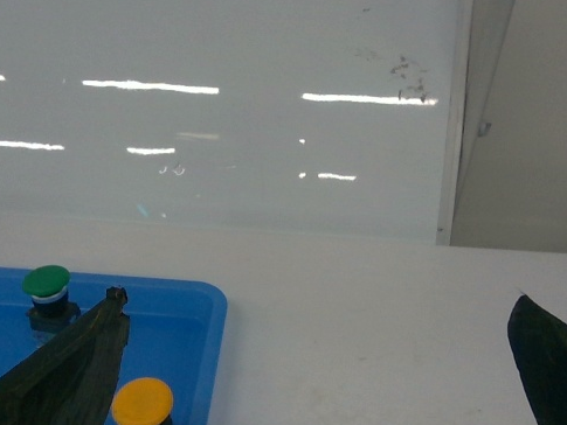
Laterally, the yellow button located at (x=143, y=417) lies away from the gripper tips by 9.3 cm left.
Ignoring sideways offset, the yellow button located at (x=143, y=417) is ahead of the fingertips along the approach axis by 10.7 cm.
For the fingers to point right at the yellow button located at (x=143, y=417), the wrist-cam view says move down.
